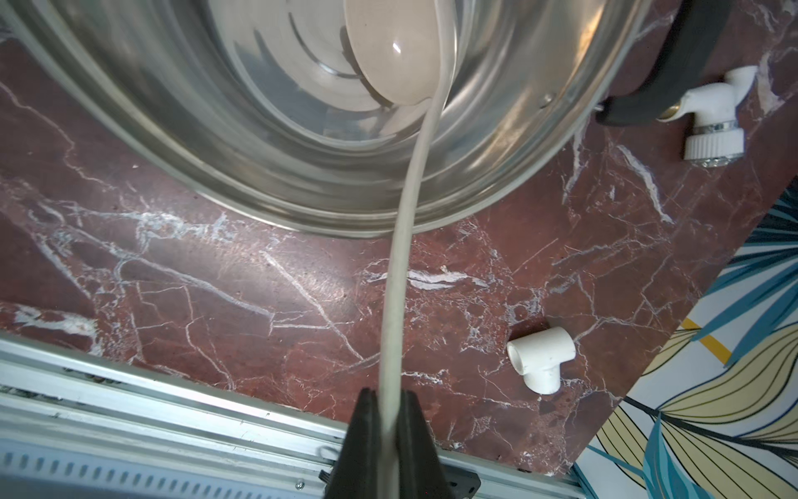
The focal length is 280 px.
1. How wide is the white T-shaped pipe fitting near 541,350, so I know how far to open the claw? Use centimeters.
Approx. 6.5cm
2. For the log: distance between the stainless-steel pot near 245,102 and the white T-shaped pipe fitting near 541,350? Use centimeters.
Approx. 34.7cm
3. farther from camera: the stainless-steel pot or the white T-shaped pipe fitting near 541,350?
The white T-shaped pipe fitting
